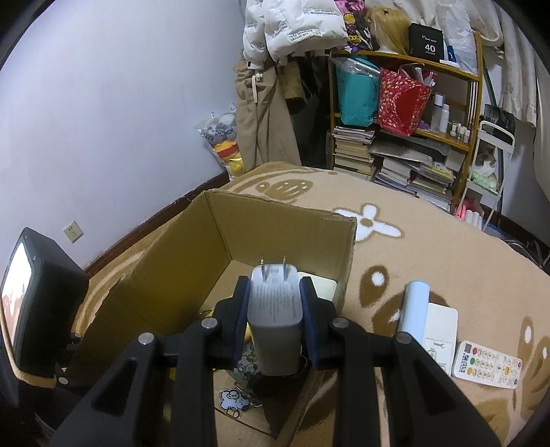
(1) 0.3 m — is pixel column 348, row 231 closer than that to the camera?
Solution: Yes
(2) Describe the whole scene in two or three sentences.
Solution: A brown open-topped box sits on a brown and beige patterned cover, with black gripper fingers reaching into it around a white object. A few white items and a pale blue cylindrical one lie on the cover to the right. In the background, a wooden shelf holds papers, bags and bottles, and clothes hang near a plain pale wall.
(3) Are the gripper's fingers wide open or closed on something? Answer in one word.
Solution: Closed
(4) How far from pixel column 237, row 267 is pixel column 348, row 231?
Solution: In the real scene, pixel column 348, row 231 and pixel column 237, row 267 are separated by 0.152 m, point to point.
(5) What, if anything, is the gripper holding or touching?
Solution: It is holding a smooth white object that looks like plastic, with thin prongs at the top.
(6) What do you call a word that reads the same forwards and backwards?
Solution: A palindrome
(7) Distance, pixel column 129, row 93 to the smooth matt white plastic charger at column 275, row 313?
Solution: Going straight from pixel column 129, row 93 to the smooth matt white plastic charger at column 275, row 313 covers 1.101 m.
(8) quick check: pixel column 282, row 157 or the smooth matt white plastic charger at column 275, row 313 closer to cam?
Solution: From the camera's viewpoint, the closer of pixel column 282, row 157 and the smooth matt white plastic charger at column 275, row 313 is the smooth matt white plastic charger at column 275, row 313.
